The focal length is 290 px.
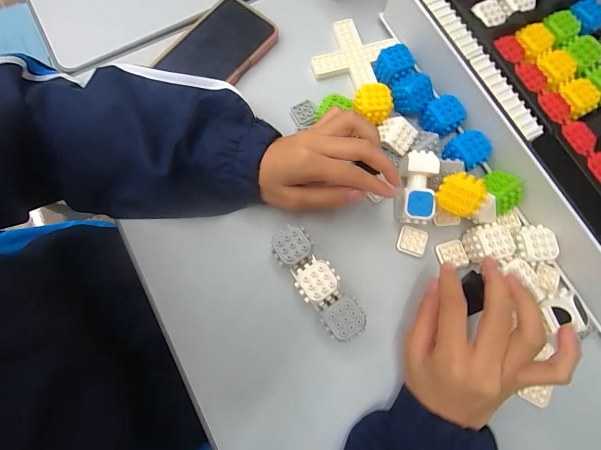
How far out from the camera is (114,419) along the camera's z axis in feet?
0.828

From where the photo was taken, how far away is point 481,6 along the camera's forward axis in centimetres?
30.5

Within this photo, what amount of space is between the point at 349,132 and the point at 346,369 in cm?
21.5

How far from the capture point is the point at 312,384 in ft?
0.898

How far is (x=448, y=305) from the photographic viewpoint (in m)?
0.221

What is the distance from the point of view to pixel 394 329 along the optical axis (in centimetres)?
27.7

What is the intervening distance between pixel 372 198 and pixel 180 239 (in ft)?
0.682

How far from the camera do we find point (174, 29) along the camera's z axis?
344 millimetres

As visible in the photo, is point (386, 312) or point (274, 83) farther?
point (274, 83)

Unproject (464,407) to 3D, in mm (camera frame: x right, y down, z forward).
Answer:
(118, 132, 209)

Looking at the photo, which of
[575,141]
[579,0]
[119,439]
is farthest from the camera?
[579,0]

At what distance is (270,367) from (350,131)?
0.232 meters

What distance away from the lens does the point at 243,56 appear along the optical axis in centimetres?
32.9

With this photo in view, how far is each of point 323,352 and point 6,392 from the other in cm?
23.7

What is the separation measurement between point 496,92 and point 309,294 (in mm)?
265

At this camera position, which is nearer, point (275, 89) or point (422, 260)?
point (422, 260)

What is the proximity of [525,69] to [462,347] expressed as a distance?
28.7 cm

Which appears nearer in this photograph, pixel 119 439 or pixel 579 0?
pixel 119 439

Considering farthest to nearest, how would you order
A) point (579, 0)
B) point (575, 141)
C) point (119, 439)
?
1. point (579, 0)
2. point (575, 141)
3. point (119, 439)

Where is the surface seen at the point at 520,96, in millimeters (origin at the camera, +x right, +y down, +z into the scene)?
(215, -126, 283)

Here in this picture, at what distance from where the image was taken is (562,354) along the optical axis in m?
0.199

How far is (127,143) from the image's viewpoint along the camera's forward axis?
0.855 feet

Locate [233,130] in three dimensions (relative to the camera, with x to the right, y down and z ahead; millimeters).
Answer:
(-64, -90, 274)
